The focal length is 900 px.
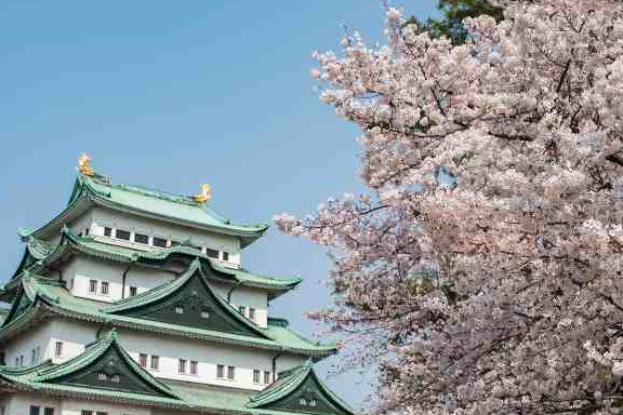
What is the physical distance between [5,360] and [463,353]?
40.6m

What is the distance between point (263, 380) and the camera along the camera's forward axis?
158 ft

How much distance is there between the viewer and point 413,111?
1280cm

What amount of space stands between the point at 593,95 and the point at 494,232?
2.15 m

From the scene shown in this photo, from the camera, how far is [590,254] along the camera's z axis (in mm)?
9137

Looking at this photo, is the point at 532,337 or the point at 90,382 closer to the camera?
the point at 532,337

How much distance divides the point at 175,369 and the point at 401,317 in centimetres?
3229

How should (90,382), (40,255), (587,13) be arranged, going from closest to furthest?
(587,13), (90,382), (40,255)

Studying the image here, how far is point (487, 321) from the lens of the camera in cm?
1241

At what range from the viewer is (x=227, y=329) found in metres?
47.3

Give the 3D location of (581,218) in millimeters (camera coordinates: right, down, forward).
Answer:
(3025, 127, 9947)

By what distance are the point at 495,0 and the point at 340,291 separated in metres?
5.69

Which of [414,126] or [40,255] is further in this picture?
[40,255]

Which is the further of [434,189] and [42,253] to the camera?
[42,253]

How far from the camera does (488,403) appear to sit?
458 inches

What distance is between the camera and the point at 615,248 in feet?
27.7

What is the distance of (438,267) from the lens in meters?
14.3

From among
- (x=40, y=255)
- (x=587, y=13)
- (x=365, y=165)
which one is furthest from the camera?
(x=40, y=255)

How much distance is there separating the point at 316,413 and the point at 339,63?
34621 millimetres

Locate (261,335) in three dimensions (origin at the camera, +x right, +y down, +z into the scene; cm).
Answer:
(-261, 675, 4774)

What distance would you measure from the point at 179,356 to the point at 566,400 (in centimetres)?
3578

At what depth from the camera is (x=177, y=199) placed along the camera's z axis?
2180 inches

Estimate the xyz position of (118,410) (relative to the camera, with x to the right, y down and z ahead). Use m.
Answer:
(-8.54, 9.01, 40.68)
